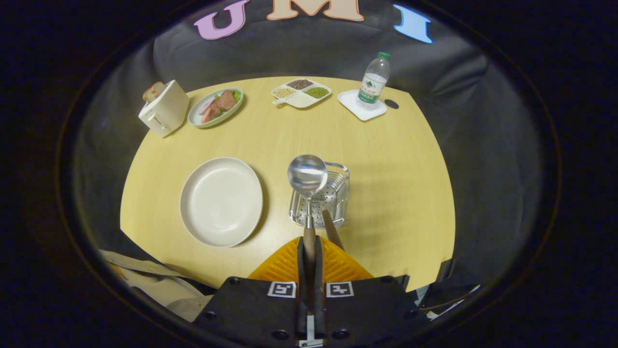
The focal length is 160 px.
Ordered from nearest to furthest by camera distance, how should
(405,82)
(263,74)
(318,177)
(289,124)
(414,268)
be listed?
1. (318,177)
2. (414,268)
3. (289,124)
4. (405,82)
5. (263,74)

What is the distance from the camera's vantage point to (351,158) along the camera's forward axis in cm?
35.2

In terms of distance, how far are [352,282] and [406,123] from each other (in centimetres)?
52.0

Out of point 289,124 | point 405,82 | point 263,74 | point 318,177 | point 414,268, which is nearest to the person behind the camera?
point 318,177

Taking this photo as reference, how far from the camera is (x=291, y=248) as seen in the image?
4.69 inches

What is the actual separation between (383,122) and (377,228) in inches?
13.31

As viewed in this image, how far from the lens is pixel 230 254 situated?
26.1 cm

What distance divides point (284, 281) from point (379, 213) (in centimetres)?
27.7

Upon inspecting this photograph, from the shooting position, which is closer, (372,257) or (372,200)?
(372,257)

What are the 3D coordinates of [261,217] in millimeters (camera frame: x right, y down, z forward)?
(-100, 85, 295)

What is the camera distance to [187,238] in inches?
10.34

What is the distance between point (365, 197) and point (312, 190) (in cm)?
17.1

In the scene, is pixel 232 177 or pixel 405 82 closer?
pixel 232 177

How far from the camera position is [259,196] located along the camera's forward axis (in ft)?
0.934

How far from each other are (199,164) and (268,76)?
1.907 ft

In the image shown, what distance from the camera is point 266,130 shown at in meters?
0.383

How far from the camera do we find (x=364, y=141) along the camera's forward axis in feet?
1.220

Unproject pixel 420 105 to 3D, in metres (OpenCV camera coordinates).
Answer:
(0.519, -0.410, 0.542)

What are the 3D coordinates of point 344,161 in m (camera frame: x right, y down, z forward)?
(0.073, -0.048, 0.348)

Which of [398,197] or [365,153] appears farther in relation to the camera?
[365,153]

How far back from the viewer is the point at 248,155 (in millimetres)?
351

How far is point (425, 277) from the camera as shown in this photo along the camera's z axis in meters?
0.233

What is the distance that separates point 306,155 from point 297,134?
20.8cm
